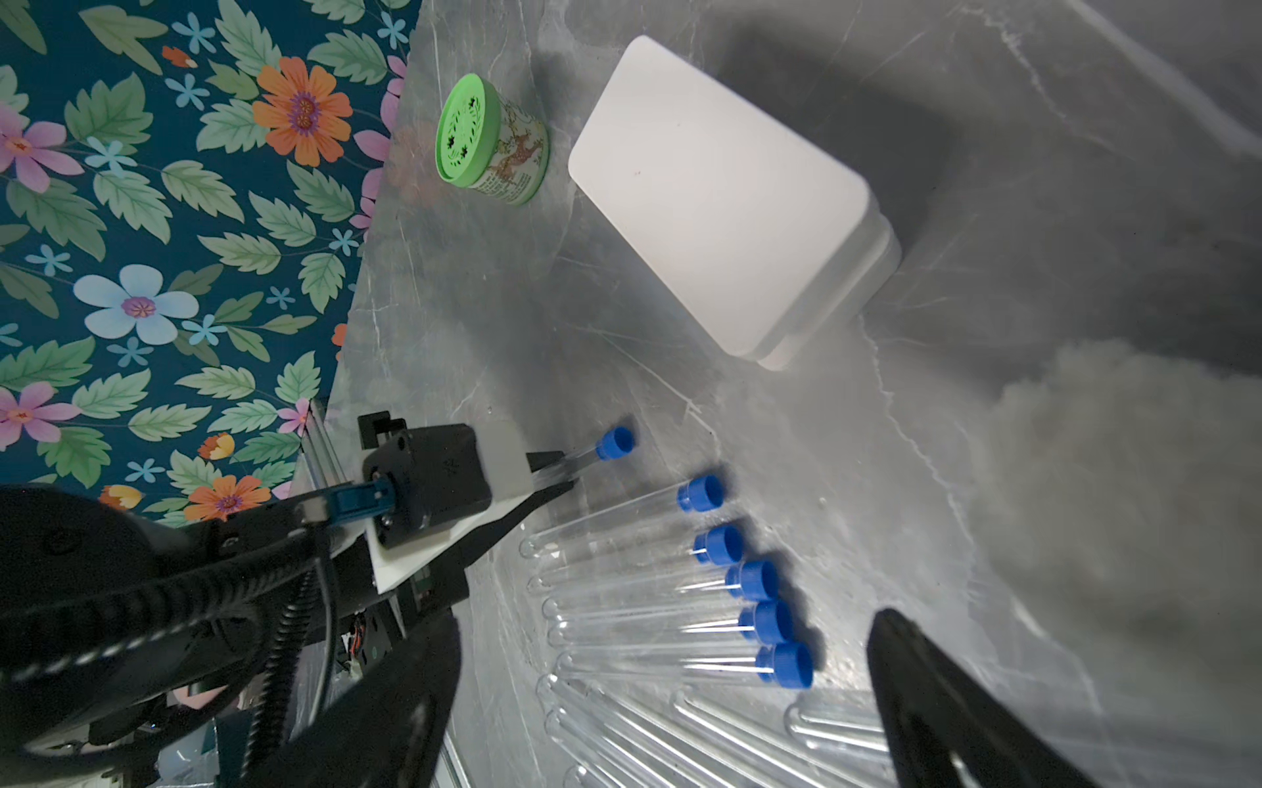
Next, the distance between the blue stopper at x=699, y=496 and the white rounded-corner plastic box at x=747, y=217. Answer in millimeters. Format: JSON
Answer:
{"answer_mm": 117}
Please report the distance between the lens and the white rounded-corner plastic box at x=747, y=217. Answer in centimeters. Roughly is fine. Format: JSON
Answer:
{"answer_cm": 15}
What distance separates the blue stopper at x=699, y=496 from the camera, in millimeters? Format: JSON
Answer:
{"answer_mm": 208}
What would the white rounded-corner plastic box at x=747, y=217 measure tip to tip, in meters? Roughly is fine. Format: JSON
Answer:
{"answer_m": 0.15}
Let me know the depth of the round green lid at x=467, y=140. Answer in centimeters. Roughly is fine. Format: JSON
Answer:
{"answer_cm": 30}
